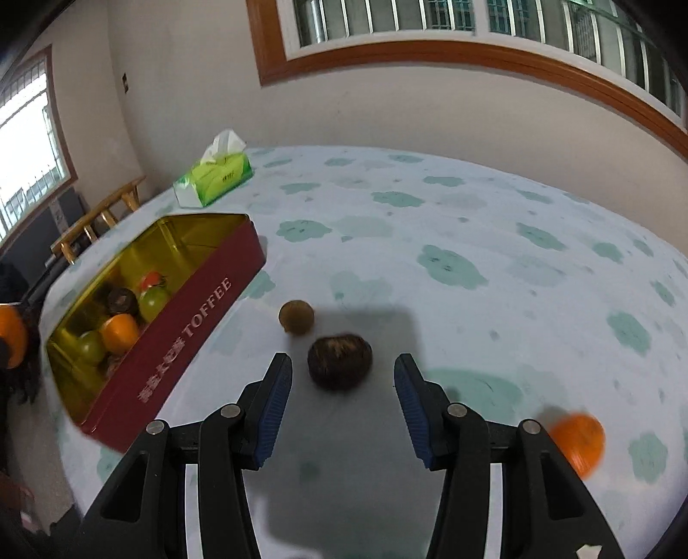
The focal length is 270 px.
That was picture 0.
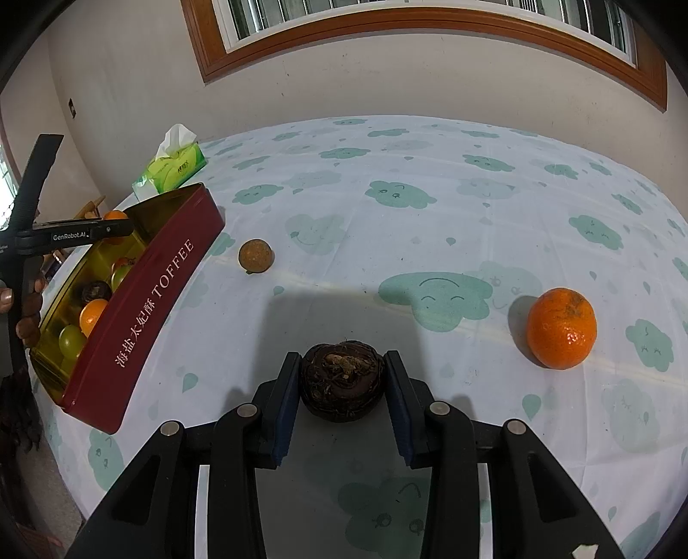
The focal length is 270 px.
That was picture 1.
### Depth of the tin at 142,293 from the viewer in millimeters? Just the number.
152

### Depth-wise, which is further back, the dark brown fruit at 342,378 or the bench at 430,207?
bench

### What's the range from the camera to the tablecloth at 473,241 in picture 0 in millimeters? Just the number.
244

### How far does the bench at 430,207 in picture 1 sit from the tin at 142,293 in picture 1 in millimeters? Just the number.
237

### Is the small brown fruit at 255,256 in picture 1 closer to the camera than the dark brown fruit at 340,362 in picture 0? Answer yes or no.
No.

